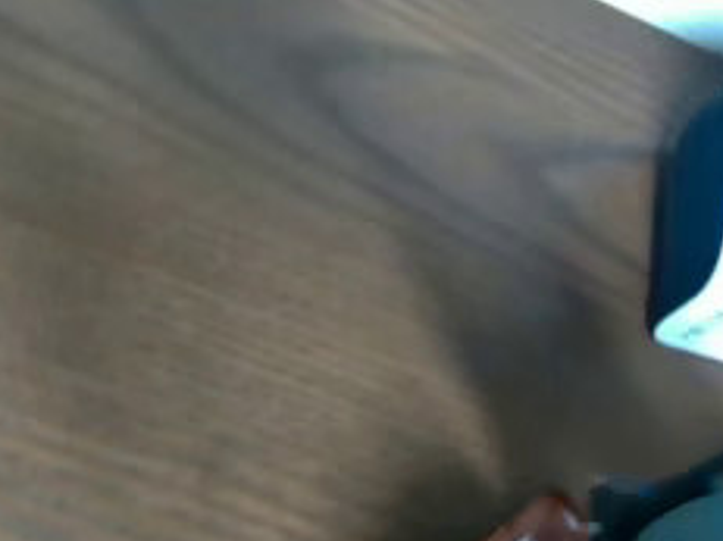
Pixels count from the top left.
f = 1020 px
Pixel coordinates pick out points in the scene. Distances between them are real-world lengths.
How far are the spot at pixel (x=314, y=498) and the spot at pixel (x=205, y=14) from each other?
0.211 metres
is the spot at pixel (x=348, y=283) closer than 0.2 metres to the camera
No
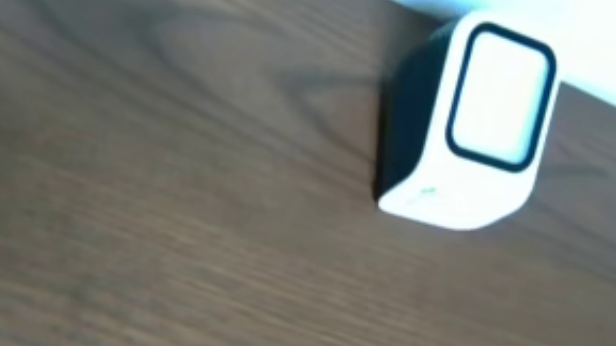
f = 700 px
How far are the spot at pixel (x=565, y=174) and the spot at pixel (x=167, y=304) from each other?
0.361 metres
is the spot at pixel (x=439, y=1) closer than 0.29 metres to the camera
No
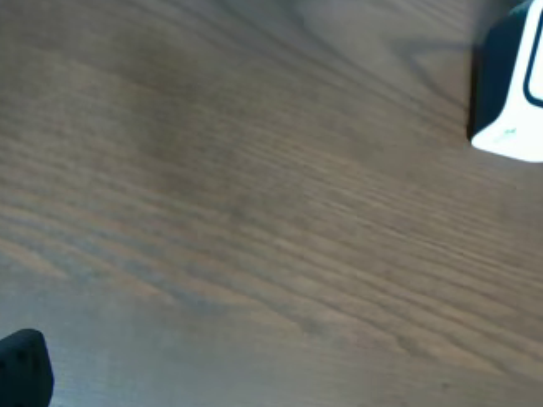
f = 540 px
How far are the spot at pixel (x=404, y=44) and the spot at pixel (x=311, y=173) from each other?
0.152 metres
is the spot at pixel (x=39, y=15) closer than 0.53 metres to the camera
Yes
